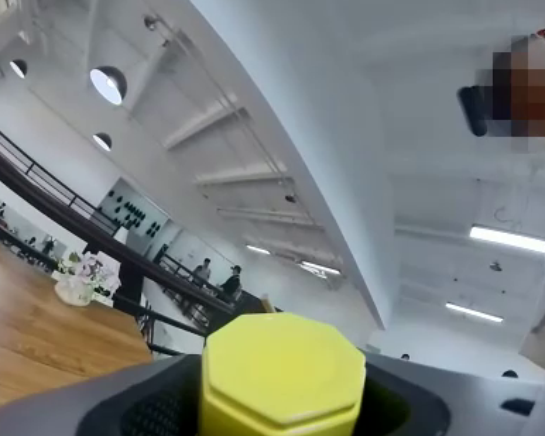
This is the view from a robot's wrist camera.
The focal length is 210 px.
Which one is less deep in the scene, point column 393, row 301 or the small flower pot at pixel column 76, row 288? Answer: The nearer one is the small flower pot at pixel column 76, row 288.
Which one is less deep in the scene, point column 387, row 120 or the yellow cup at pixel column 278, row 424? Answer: The nearer one is the yellow cup at pixel column 278, row 424.
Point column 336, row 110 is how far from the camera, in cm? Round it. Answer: Roughly 187 cm from the viewpoint.
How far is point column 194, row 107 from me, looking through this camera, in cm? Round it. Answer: 411 cm or so.
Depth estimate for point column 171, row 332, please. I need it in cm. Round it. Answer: 409 cm, roughly.
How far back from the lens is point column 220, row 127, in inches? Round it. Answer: The camera is 168 in from point column 220, row 127.
